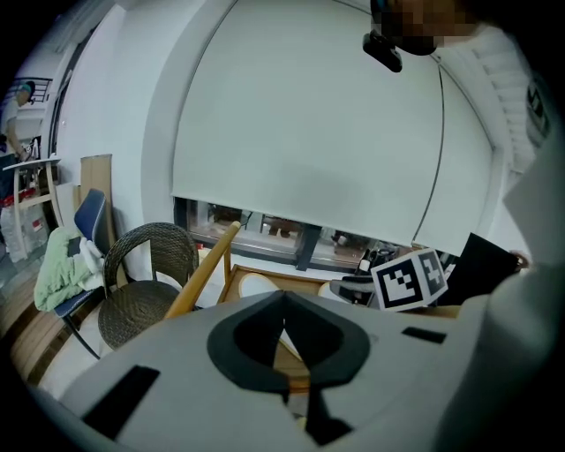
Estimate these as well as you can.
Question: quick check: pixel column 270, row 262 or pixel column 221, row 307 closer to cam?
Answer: pixel column 221, row 307

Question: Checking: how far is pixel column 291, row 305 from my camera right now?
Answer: 9.2 cm

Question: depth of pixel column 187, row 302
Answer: 15.3 cm

